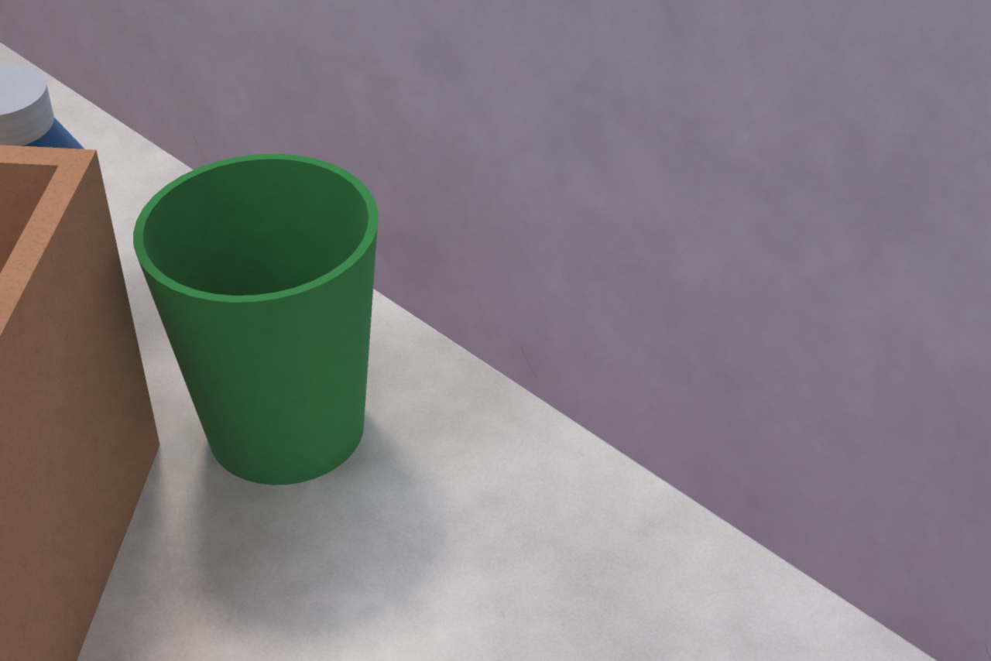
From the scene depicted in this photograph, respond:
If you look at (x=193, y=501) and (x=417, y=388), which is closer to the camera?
(x=193, y=501)

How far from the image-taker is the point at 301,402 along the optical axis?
54.2 centimetres

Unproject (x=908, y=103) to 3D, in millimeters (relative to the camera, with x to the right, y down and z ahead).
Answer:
(169, -93, 714)

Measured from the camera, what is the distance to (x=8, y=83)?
0.565m

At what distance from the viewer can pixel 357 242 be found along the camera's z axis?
55.6 cm

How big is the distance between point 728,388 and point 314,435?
0.382 metres

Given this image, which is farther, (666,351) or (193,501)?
(666,351)

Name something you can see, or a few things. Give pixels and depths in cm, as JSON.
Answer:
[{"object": "cup", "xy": [272, 347], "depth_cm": 52.0}]

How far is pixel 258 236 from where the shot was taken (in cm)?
57.4

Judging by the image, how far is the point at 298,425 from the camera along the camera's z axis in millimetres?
550

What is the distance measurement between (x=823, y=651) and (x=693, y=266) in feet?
1.238

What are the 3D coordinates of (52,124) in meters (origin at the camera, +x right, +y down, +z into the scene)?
(-0.145, -0.067, 0.570)

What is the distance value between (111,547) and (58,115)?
26.1 centimetres

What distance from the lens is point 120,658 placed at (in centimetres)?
51.8

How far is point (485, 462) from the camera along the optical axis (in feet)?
1.888

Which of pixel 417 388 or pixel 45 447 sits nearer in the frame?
pixel 45 447

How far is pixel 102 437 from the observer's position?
52.8cm

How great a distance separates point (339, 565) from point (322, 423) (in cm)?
4.5
